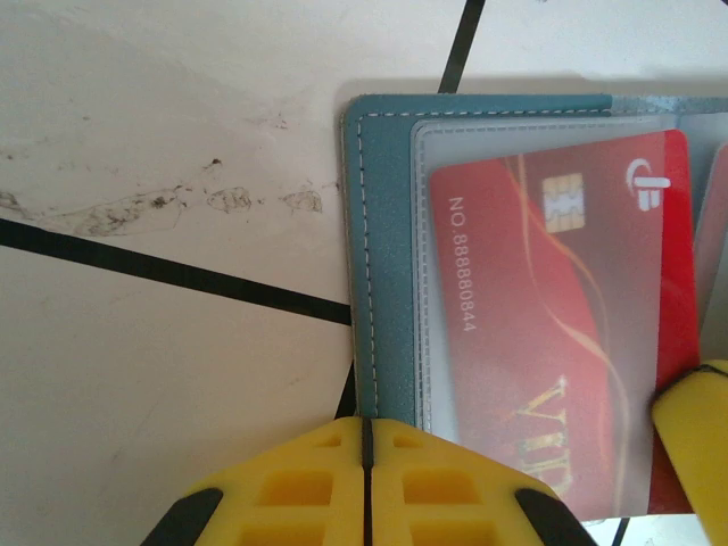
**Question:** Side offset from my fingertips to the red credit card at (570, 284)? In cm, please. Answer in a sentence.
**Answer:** In the left-right direction, the red credit card at (570, 284) is displaced from the claw by 4.2 cm to the right.

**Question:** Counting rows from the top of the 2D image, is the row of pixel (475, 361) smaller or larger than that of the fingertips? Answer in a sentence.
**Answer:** The row number is smaller for pixel (475, 361).

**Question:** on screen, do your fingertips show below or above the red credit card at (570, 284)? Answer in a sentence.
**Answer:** The fingertips appear below the red credit card at (570, 284) in the image.

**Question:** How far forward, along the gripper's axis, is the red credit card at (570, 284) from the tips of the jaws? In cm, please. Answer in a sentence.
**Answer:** Along the gripper's pointing direction, the red credit card at (570, 284) lies ahead of the fingertips by 1.4 cm.

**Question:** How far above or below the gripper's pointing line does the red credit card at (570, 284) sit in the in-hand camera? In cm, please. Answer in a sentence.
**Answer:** Seen from the wrist camera, the red credit card at (570, 284) sits off the gripper axis vertically, at 2.9 cm up.

